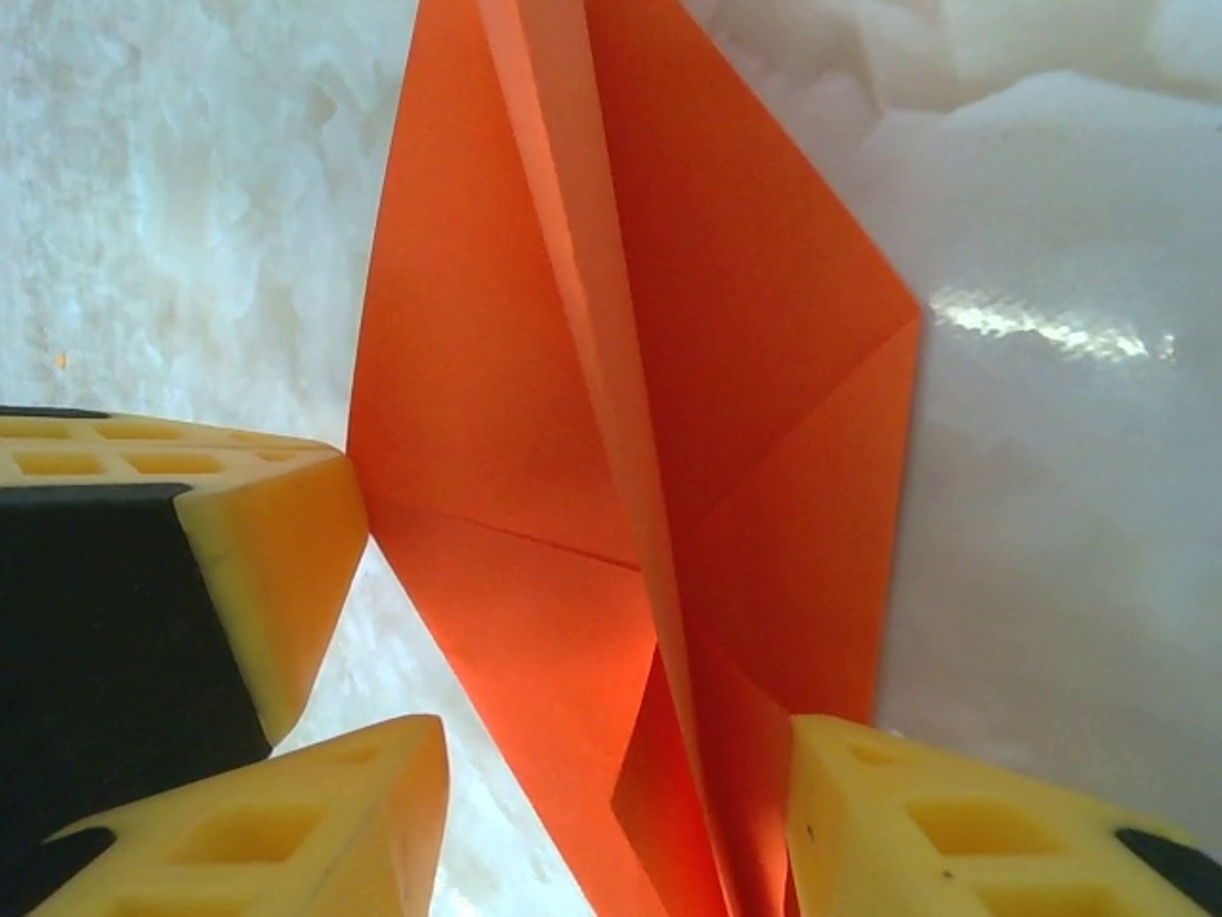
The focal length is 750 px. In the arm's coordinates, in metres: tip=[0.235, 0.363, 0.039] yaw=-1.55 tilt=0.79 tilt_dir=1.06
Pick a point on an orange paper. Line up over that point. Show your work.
Orange paper: at (638, 354)
Going straight down, the gripper lands at: (724, 692)
Gap right in the picture ≈ -0.013 m
Gap up in the picture ≈ 0.050 m
Picture right, in the arm's axes = (cos(yaw), sin(yaw)) = (cos(-1.55), sin(-1.55)) = (0.021, -1.000)
Picture up, in the arm's axes = (-sin(yaw), cos(yaw)) = (1.000, 0.021)
Move = gap right * picture right + gap up * picture up = -0.013 * (0.021, -1.000) + 0.050 * (1.000, 0.021) = (0.050, 0.014) m
Goal = tip + move = (0.235, 0.363) + (0.050, 0.014) = (0.285, 0.377) m
Length of the move = sqrt(0.050^2 + 0.014^2) = 0.052 m
Already lined up (within 0.02 m)? 0.052 >= 0.02, so no
